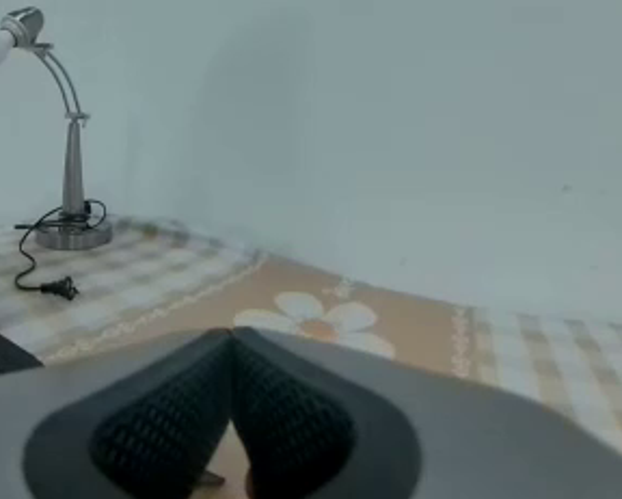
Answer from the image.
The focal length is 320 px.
Input: Tell me the distance from the viewpoint to point x=476, y=288. Report lengths in meters. Round it.
Output: 0.49
Input: How far off is point x=18, y=106 from whoever took this picture in meters? Round it.
Output: 0.50
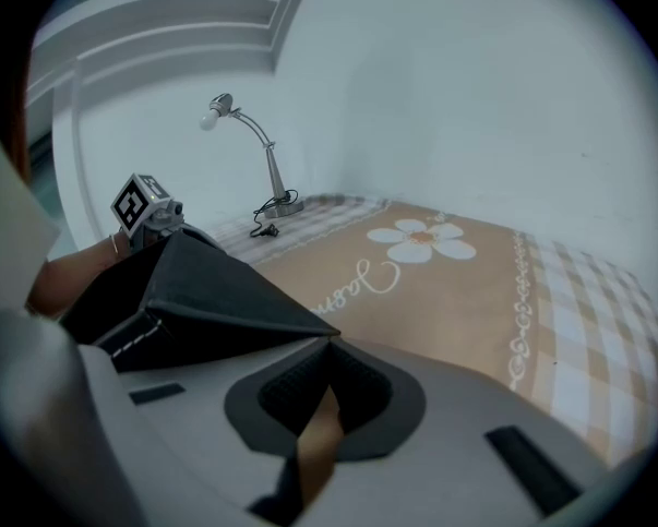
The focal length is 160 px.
Input: Tell me the distance from the viewpoint to point x=365, y=109. Report lengths in meters. Round it.
Output: 0.35
Input: How far off is point x=360, y=239 from whoever took this picture in meters? Round it.
Output: 0.28
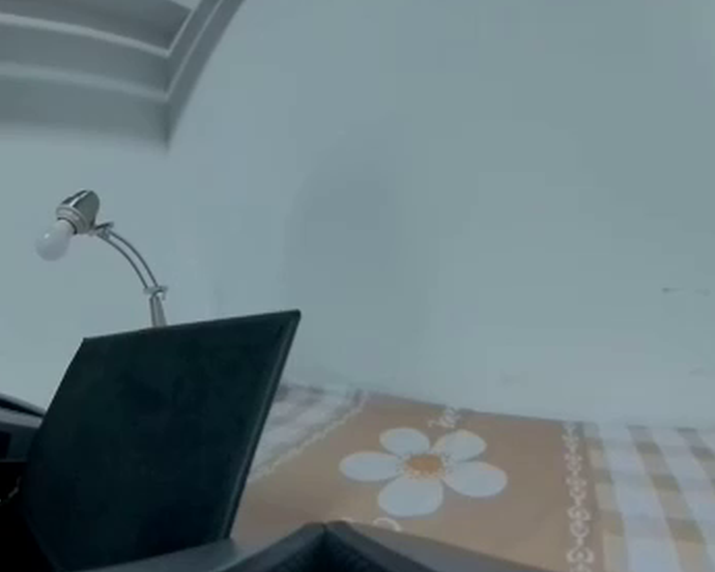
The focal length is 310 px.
Input: Tell me the distance from the viewpoint to point x=494, y=405. Report lengths in meters. Round it.
Output: 0.43
Input: How far off is point x=506, y=316 from whoever took this picture in meters? Round it.
Output: 0.43
